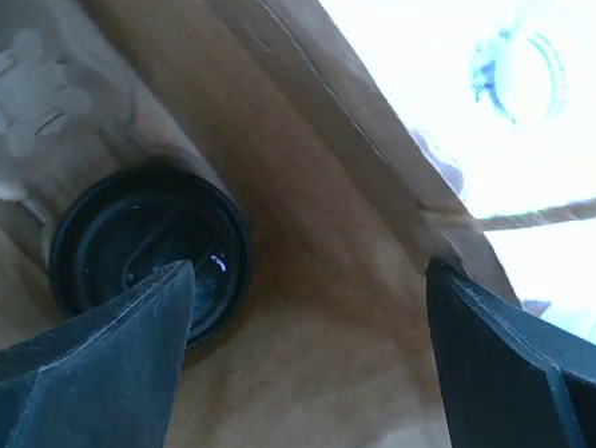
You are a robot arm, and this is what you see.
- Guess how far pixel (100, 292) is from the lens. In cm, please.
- From where the picture was taken, pixel (100, 292) is about 29.7cm away.
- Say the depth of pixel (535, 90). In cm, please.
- In this image, the depth of pixel (535, 90) is roughly 58.4cm.
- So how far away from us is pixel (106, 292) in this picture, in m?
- The z-distance from the camera to pixel (106, 292) is 0.297m.
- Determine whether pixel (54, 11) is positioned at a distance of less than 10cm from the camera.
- no
